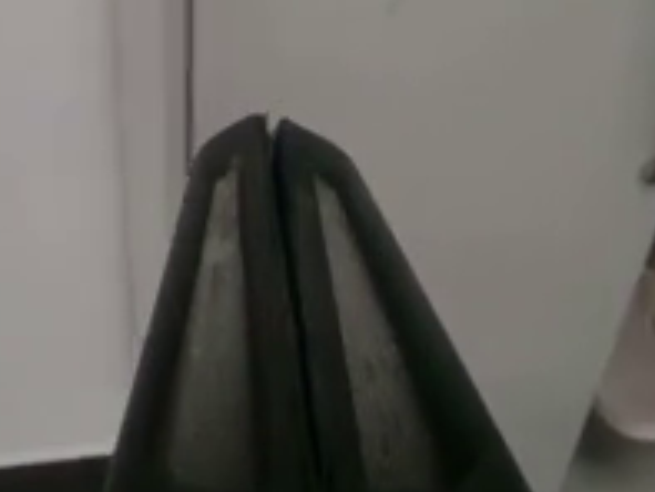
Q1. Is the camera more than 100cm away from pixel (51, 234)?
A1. no

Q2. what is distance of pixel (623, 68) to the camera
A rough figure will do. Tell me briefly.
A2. Estimated at 49cm.

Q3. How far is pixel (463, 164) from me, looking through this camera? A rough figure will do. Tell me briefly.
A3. Looks like 50cm.

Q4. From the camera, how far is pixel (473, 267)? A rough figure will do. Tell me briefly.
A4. Pixel (473, 267) sits about 56cm away.

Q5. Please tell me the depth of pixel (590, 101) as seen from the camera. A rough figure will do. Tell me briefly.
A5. Around 50cm.

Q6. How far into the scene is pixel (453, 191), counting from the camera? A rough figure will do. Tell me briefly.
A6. I'd estimate 51cm.

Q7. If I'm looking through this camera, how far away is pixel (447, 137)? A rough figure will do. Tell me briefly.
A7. Roughly 49cm.

